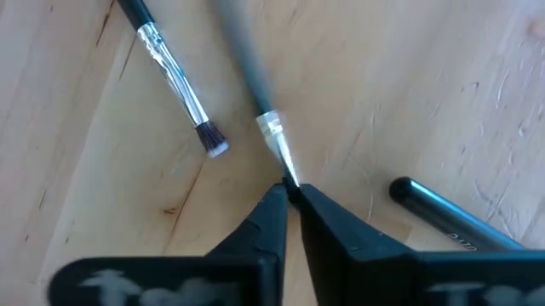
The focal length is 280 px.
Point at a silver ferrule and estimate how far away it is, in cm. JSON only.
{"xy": [150, 36], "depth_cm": 9.5}
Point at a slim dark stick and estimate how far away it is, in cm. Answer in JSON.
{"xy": [470, 232], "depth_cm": 9.9}
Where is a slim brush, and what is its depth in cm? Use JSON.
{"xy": [213, 139], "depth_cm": 9.8}
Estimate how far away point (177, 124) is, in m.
0.102
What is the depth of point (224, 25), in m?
0.098
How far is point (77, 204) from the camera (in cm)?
10.5
